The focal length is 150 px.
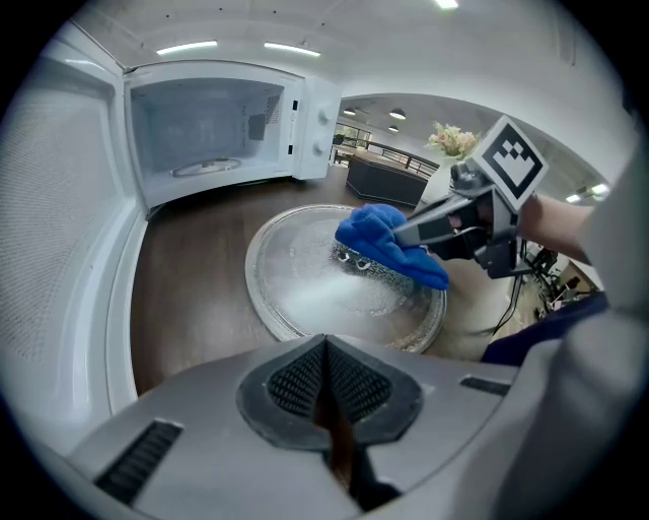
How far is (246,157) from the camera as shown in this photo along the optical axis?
0.38 m

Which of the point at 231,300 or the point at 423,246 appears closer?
the point at 231,300

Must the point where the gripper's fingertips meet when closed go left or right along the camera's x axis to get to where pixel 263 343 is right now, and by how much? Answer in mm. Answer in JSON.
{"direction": "left", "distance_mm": 56}

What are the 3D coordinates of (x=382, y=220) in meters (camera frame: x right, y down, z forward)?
(0.075, -0.048, 0.182)

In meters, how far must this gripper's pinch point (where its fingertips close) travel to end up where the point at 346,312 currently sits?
0.03

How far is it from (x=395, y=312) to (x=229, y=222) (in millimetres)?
258

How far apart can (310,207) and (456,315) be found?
0.28m

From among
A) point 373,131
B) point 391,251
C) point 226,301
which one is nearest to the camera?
point 226,301

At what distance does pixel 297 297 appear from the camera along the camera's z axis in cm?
14.1

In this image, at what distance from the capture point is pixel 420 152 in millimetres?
3320

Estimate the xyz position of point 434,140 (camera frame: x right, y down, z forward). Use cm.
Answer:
(38.9, -41.6, 38.4)

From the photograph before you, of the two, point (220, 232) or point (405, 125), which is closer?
point (220, 232)

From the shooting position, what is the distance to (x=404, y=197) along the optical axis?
403 millimetres

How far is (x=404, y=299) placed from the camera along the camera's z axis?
6.30 inches

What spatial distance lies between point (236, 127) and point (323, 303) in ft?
1.89

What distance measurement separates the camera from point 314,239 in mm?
207

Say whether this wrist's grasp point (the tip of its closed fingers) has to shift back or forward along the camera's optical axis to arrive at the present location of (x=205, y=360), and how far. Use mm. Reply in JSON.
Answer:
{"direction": "back", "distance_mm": 23}

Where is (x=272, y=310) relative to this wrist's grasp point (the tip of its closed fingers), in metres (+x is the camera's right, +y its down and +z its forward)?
(-0.053, -0.009, 0.016)

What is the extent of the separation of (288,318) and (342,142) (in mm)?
4213

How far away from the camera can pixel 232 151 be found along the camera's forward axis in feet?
1.29

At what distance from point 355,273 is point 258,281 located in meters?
0.11

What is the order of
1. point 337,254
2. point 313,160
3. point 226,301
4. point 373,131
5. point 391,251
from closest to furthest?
point 226,301, point 391,251, point 337,254, point 313,160, point 373,131

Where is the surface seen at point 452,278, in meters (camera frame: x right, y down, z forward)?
(0.216, 0.033, 0.210)

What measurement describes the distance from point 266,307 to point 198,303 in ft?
0.23

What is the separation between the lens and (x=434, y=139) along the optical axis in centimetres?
38.3

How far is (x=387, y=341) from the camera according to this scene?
12.1 centimetres

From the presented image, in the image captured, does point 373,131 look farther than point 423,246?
Yes
